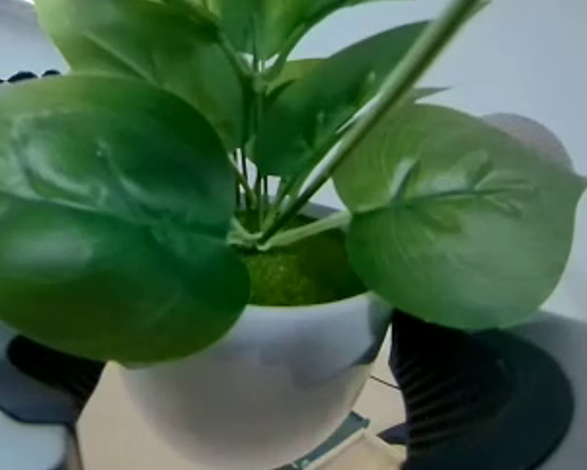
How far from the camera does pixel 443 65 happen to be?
657 millimetres

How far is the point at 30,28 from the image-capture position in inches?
94.54

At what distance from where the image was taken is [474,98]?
613 mm

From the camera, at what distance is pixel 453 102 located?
2.139 feet

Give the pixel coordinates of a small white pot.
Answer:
(252,383)

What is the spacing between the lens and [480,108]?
0.606 metres
